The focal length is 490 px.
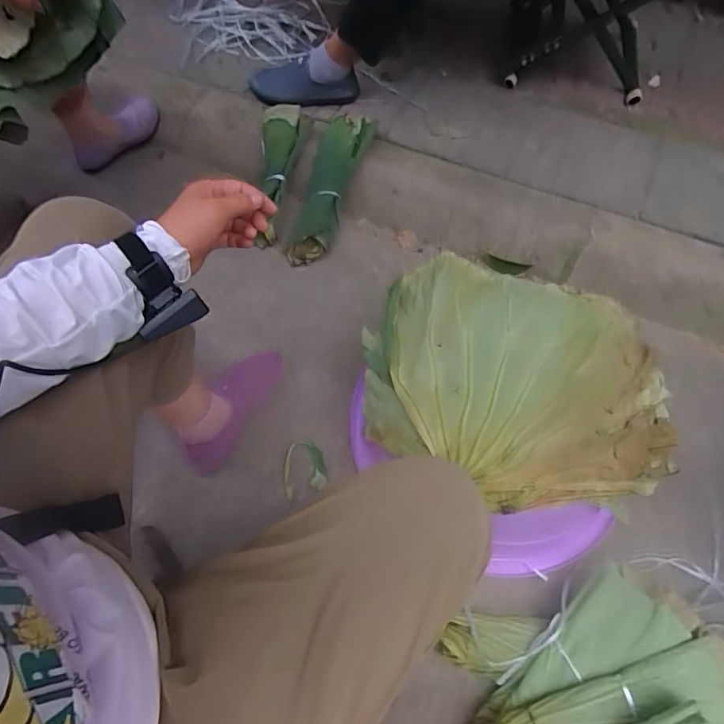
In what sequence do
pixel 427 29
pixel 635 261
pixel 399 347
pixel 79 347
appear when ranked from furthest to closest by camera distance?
pixel 427 29
pixel 635 261
pixel 399 347
pixel 79 347

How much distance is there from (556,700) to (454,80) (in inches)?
51.35

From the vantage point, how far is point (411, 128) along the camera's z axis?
45.39 inches

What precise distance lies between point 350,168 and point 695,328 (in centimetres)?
81.4

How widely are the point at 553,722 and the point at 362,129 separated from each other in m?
1.14

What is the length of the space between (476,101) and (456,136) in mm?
198

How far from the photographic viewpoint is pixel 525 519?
742mm

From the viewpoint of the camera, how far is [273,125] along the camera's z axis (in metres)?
1.17

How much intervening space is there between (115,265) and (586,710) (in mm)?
752

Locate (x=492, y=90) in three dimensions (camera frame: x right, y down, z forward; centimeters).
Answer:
(33.4, -70.2, 125.9)

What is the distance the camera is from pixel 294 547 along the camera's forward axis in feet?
1.33

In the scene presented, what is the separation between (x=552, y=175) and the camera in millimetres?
1199

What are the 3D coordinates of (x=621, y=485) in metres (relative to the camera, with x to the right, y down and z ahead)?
(0.337, 0.159, 0.646)

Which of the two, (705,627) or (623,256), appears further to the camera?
(623,256)

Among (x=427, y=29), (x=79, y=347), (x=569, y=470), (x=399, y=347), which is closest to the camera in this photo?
(x=79, y=347)

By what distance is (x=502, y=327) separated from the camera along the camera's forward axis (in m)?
0.74

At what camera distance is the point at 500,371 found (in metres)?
0.70

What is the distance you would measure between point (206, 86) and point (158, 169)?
26.5 centimetres

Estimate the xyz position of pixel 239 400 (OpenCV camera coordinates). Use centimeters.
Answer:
(-20.9, 6.3, 82.5)

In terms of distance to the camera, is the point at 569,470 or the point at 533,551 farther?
the point at 533,551

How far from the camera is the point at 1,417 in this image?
413 millimetres

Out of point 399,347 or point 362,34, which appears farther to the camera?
point 362,34

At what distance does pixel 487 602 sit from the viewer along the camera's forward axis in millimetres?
742
